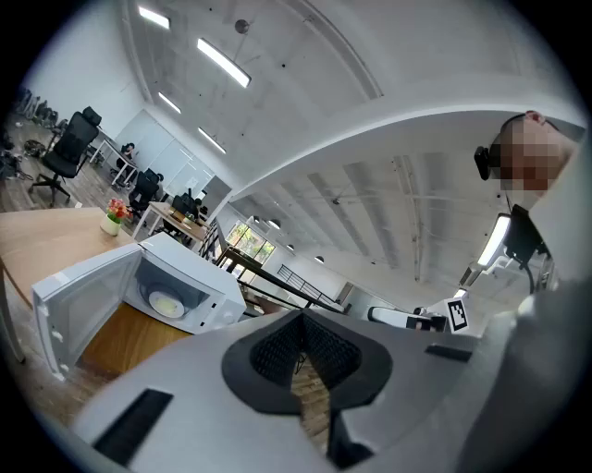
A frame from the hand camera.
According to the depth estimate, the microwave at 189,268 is 0.44 meters from the camera.
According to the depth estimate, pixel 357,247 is 4.96 meters from the camera.
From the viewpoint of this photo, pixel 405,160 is 1.62 meters away.
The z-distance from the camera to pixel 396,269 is 4.69 meters.
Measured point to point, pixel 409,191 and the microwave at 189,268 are 2.98 meters apart.
